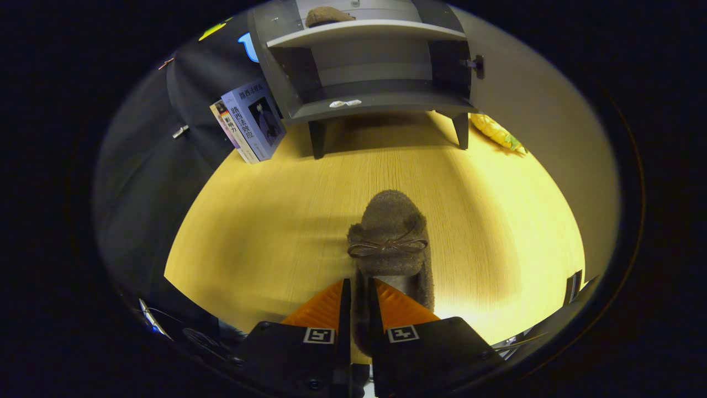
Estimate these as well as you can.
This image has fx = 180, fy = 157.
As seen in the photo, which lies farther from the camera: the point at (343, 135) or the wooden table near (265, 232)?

I think the point at (343, 135).

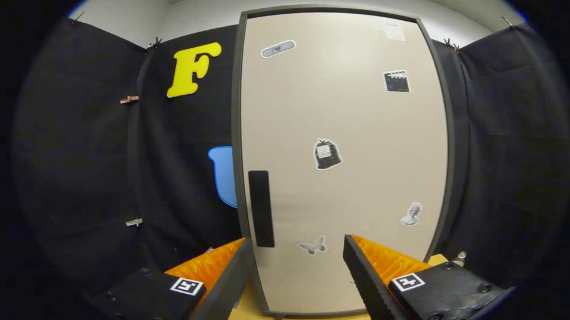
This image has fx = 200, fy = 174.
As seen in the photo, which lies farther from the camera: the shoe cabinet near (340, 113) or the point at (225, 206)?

I think the point at (225, 206).

